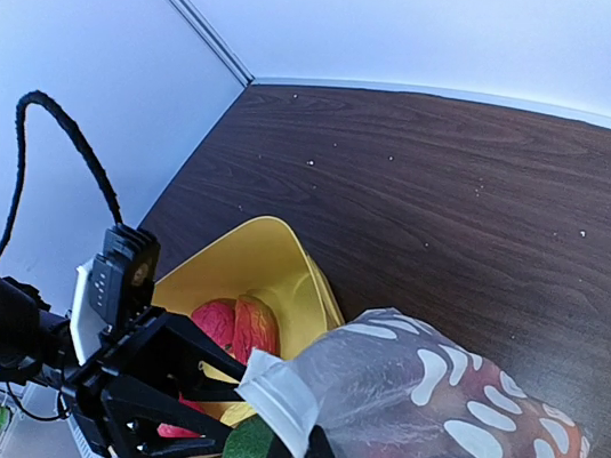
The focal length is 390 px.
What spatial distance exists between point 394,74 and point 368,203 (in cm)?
25.6

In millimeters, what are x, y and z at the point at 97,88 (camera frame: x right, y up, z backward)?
(-444, 303, -712)

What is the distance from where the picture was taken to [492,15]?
394 mm

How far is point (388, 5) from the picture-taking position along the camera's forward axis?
0.49 metres

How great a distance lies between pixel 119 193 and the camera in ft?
2.70

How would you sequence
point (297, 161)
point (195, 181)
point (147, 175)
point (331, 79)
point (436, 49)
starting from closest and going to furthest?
point (436, 49) → point (297, 161) → point (331, 79) → point (195, 181) → point (147, 175)

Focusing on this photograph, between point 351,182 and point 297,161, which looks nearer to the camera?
point 351,182

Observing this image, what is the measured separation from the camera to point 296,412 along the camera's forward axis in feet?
0.30

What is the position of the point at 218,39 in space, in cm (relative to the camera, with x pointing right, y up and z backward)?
(-20.8, 46.0, -84.8)

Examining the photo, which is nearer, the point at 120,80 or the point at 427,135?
the point at 427,135

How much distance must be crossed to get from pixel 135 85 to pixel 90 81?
0.10 metres

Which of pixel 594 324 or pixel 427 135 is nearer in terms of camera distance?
pixel 594 324

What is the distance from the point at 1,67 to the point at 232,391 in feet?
2.50

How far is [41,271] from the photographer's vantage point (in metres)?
0.73

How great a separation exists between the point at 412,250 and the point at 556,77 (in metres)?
0.30

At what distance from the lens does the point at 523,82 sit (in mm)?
448

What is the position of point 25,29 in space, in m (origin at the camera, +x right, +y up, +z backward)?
(-0.554, 0.402, -0.560)

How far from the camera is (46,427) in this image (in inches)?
24.43

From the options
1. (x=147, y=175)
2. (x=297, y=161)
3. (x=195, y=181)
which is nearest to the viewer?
(x=297, y=161)

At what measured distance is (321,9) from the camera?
0.57m

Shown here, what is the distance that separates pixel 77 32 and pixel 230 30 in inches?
13.43

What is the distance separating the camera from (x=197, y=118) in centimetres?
90.2

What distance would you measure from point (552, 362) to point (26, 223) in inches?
36.34
